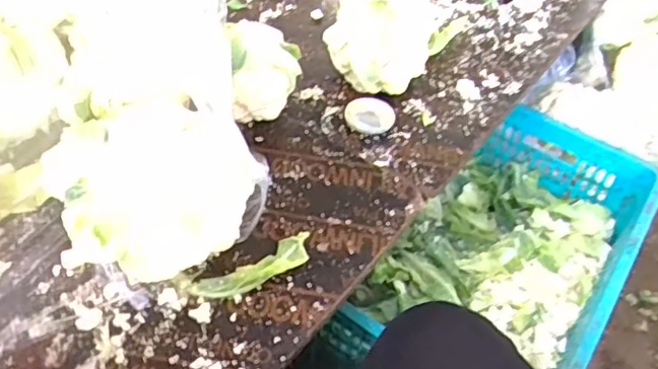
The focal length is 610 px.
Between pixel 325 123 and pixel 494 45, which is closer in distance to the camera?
pixel 325 123

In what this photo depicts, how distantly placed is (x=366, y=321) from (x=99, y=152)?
357 mm

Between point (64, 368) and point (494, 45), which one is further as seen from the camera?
point (494, 45)

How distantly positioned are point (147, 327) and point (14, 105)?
12.63 inches

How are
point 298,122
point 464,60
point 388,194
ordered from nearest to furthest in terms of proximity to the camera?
1. point 388,194
2. point 298,122
3. point 464,60

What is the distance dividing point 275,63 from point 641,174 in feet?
2.169

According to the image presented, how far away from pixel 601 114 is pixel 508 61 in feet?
2.013

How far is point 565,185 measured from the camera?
1.151m

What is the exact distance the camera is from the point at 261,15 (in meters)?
1.052

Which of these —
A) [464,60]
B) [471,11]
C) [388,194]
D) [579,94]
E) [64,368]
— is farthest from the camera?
[579,94]

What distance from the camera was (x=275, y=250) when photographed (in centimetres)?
66.1

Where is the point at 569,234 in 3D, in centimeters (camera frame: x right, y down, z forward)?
(39.4, 8.2, 100.7)

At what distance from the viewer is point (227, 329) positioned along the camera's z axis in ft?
1.943

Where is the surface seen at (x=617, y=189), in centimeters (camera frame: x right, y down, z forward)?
(50.7, 0.8, 107.8)

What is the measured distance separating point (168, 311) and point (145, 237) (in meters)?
0.096

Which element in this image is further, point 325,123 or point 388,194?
point 325,123

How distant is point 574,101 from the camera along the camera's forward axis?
5.169 ft

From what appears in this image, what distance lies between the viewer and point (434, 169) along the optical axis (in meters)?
0.802

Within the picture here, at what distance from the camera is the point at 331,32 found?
893 millimetres

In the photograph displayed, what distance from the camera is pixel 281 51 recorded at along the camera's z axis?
77.5cm

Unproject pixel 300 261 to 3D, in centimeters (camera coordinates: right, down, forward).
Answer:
(-3.1, 8.2, 65.5)

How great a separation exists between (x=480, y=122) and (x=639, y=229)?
288 millimetres

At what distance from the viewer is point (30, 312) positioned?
0.588 metres
